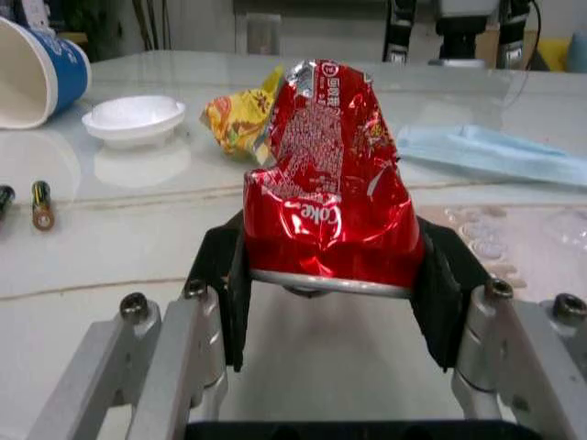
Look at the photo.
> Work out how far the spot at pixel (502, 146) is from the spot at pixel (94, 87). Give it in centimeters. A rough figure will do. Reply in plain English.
Looks like 55 cm.
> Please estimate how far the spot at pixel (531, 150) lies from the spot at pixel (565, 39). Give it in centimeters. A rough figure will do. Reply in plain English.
It's about 237 cm.
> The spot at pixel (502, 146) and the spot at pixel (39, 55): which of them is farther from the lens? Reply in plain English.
The spot at pixel (39, 55), I'd say.
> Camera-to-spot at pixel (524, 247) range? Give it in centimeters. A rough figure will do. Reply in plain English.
The spot at pixel (524, 247) sits about 17 cm away.
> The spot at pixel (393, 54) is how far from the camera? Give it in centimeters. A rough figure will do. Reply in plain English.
87 cm or so.
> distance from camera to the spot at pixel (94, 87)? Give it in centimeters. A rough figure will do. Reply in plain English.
Roughly 46 cm from the viewpoint.
